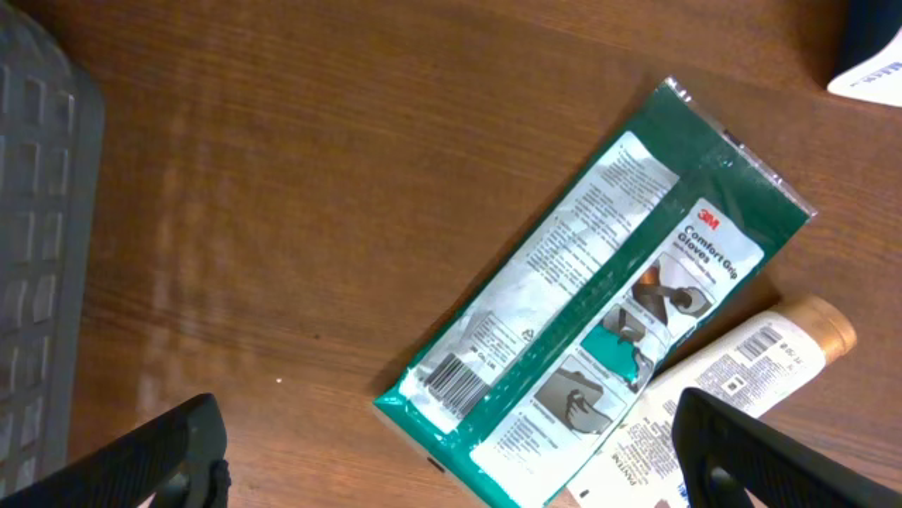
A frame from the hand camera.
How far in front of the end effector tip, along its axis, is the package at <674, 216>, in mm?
228 millimeters
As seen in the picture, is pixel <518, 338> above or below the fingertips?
above
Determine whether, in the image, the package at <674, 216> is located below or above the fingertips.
above
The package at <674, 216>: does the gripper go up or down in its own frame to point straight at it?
down
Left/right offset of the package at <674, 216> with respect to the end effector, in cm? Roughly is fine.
16 centimeters to the right
